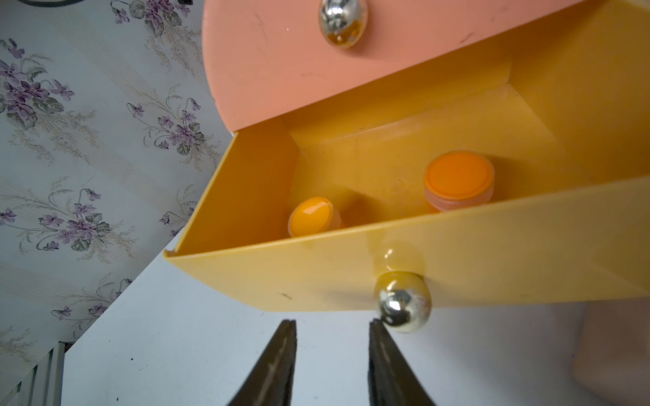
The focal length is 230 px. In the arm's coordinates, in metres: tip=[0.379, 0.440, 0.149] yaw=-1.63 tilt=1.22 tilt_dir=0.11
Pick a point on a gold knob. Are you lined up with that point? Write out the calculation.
Gold knob: pixel (403, 305)
Where the gripper would land if lowered vertically: (395, 374)
Gap right in the picture ~ 0.032 m
Gap up in the picture ~ 0.005 m
Picture right, in the arm's axes = (cos(yaw), sin(yaw)) = (cos(-1.63), sin(-1.63)) = (-0.059, -0.998)
Picture up, in the arm's axes = (-sin(yaw), cos(yaw)) = (0.998, -0.059)
Move = gap right * picture right + gap up * picture up = 0.032 * (-0.059, -0.998) + 0.005 * (0.998, -0.059) = (0.003, -0.032) m
New position = tip + move = (0.379, 0.440) + (0.003, -0.032) = (0.382, 0.408) m
Length of the move = sqrt(0.003**2 + (-0.032)**2) = 0.032 m
Lined up (within 0.02 m)? 0.032 >= 0.02, so no
